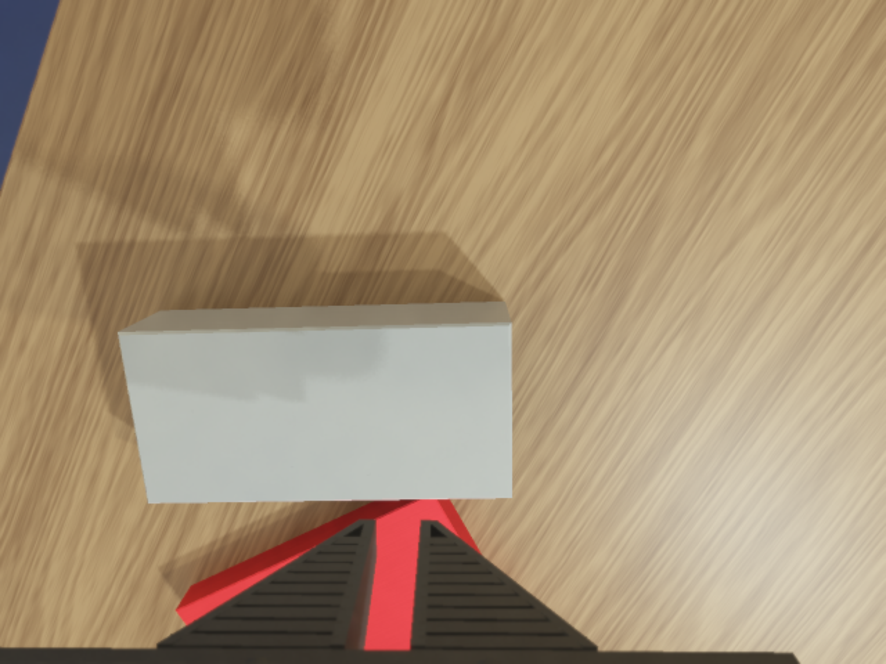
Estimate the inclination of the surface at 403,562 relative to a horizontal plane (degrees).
around 0 deg
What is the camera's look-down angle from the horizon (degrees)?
around 75 deg
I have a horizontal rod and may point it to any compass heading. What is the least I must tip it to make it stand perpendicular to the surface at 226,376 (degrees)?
around 90 deg
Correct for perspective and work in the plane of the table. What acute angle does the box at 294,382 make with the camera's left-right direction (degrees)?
around 2 deg
